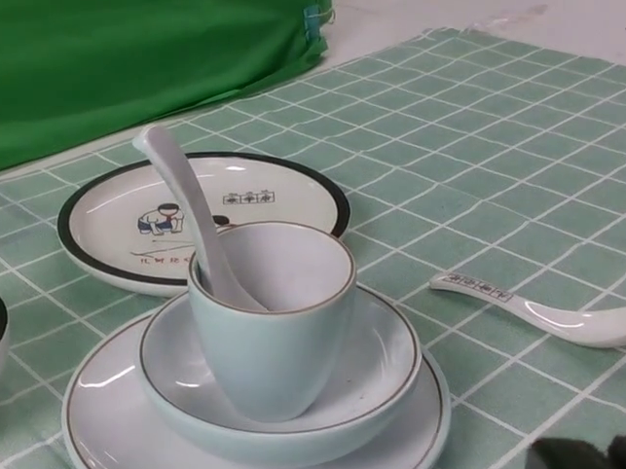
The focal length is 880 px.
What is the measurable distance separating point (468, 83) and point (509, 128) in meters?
0.117

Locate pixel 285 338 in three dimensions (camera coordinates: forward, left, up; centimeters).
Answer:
(36.1, 1.1, -4.3)

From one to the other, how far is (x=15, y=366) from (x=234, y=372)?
0.481ft

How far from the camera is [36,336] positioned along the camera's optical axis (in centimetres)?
48.6

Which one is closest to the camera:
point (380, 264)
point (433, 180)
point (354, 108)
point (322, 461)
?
point (322, 461)

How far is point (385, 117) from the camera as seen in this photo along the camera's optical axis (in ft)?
2.573

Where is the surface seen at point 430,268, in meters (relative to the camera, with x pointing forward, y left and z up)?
(0.558, -0.074, -0.021)

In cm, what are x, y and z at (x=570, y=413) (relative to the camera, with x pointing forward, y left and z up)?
(43.7, -12.6, -8.8)

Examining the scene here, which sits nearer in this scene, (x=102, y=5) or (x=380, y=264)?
(x=380, y=264)

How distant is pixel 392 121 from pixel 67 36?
28.1 centimetres

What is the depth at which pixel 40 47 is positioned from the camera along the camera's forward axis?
0.685 metres

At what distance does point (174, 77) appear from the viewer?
0.791m

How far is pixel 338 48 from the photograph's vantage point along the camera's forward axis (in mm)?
962

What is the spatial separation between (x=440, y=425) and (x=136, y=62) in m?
0.479

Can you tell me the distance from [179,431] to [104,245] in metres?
0.235

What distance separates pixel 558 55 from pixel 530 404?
57.2cm

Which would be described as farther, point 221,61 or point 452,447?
point 221,61

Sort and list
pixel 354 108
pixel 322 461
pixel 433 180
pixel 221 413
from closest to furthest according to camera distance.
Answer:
pixel 322 461, pixel 221 413, pixel 433 180, pixel 354 108

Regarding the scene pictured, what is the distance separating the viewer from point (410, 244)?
58.3 cm

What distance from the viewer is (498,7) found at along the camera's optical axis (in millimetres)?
1099

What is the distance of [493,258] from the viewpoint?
0.569 metres

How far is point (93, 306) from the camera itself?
1.689 feet

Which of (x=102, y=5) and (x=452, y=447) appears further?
(x=102, y=5)
